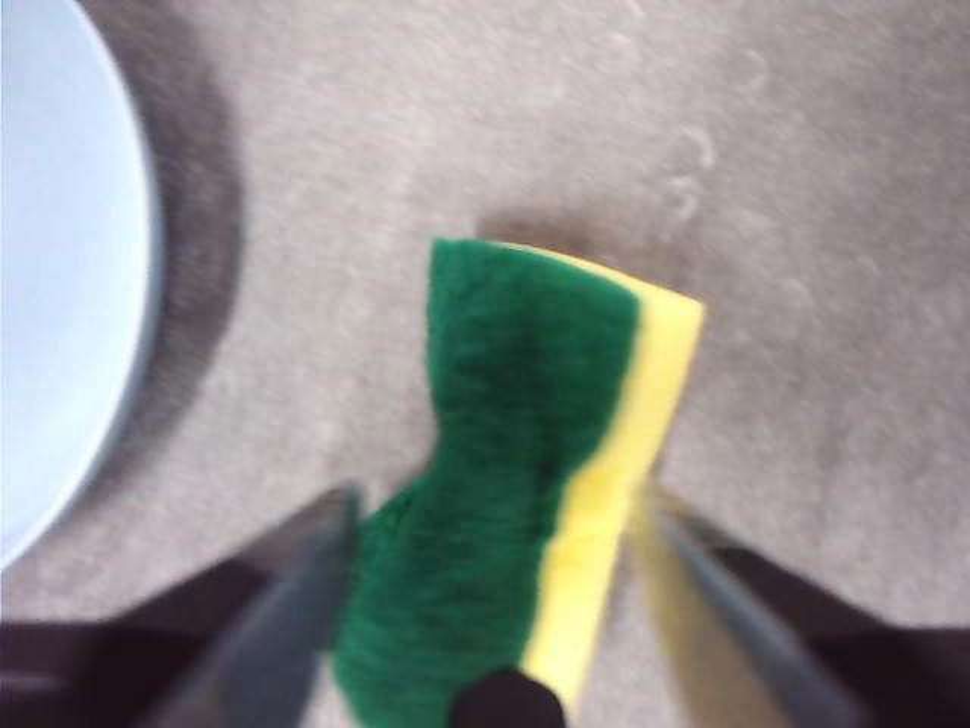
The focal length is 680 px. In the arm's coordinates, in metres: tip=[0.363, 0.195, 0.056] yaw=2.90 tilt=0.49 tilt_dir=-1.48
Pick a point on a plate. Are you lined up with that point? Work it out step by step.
Plate: pixel (82, 257)
Where the gripper would land: (510, 485)
Offset right in the image ~ -0.120 m
Offset up in the image ~ 0.058 m
Image right, in the arm's axes = (cos(yaw), sin(yaw)) = (cos(2.90), sin(2.90)) = (-0.971, 0.239)
Image up, in the arm's axes = (-sin(yaw), cos(yaw)) = (-0.239, -0.971)
Move = offset right * image right + offset up * image up = -0.120 * (-0.971, 0.239) + 0.058 * (-0.239, -0.971) = (0.103, -0.085) m
Target = tip + move = (0.363, 0.195) + (0.103, -0.085) = (0.466, 0.110) m
Distance to move = sqrt(0.103**2 + (-0.085)**2) = 0.134 m
Lined up (within 0.02 m)? 0.134 >= 0.02, so no
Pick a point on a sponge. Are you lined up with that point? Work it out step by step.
Sponge: pixel (561, 355)
Where the gripper would land: (510, 485)
Offset right in the image ~ 0.011 m
Offset up in the image ~ 0.030 m
Image right, in the arm's axes = (cos(yaw), sin(yaw)) = (cos(2.90), sin(2.90)) = (-0.971, 0.239)
Image up, in the arm's axes = (-sin(yaw), cos(yaw)) = (-0.239, -0.971)
Move = offset right * image right + offset up * image up = 0.011 * (-0.971, 0.239) + 0.030 * (-0.239, -0.971) = (-0.018, -0.027) m
Target = tip + move = (0.363, 0.195) + (-0.018, -0.027) = (0.345, 0.168) m
Distance to move = sqrt((-0.018)**2 + (-0.027)**2) = 0.032 m
Lined up (within 0.02 m)? 0.032 >= 0.02, so no
